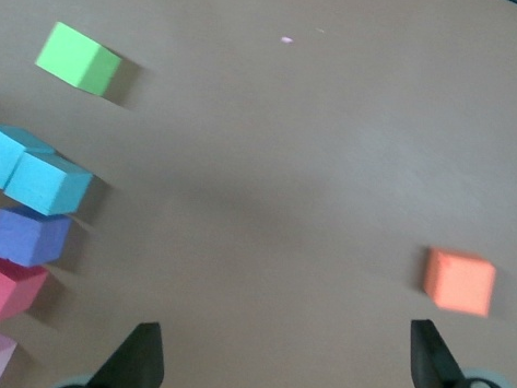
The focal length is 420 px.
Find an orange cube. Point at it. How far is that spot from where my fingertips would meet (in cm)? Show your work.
Where the fingertips would meet: pixel (287, 326), depth ≈ 16.4 cm
Orange cube: pixel (459, 280), depth ≈ 48.9 cm
Ahead = object depth - fingertip depth = 48.9 - 16.4 = 32.5 cm
Right of the fingertips ≈ 17.8 cm
Down from the fingertips ≈ 6.6 cm
Distance = √(ahead² + right² + down²) = √(32.5² + 17.8² + 6.6²) = 37.6 cm
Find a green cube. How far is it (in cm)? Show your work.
Position in the image: (70, 56)
Edge pixels: (66, 81), (90, 39)
Size in the image = √((90 - 66)² + (81 - 39)²) = 48 px
Physical size ≈ 5.9 cm
Depth = focal length · physical size / size in the image = 420 · 5.9 / 48 = 51.6 cm
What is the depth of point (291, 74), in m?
0.56
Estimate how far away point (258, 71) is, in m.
0.56
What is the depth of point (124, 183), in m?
0.57
